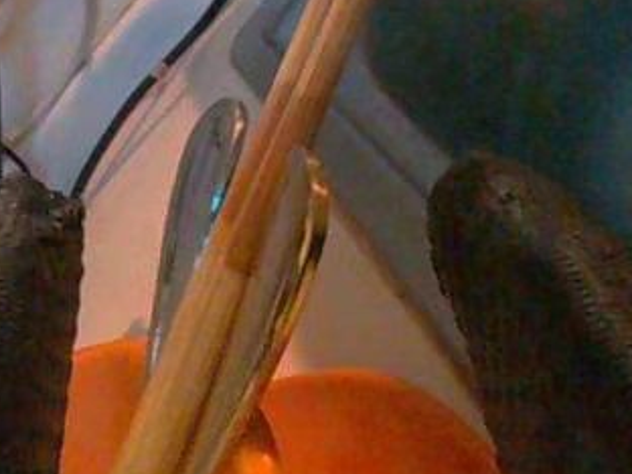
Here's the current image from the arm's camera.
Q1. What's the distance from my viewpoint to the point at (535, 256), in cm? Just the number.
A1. 8.2

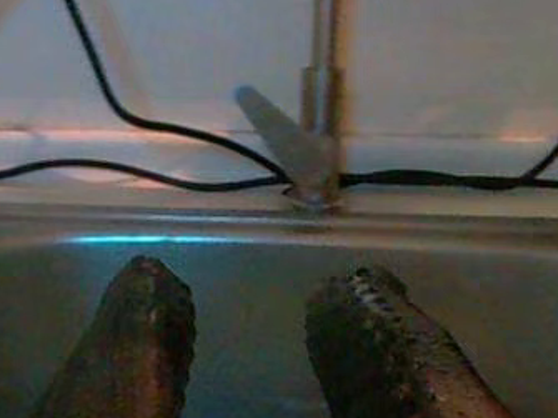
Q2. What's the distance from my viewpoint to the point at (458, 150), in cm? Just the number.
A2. 48.0

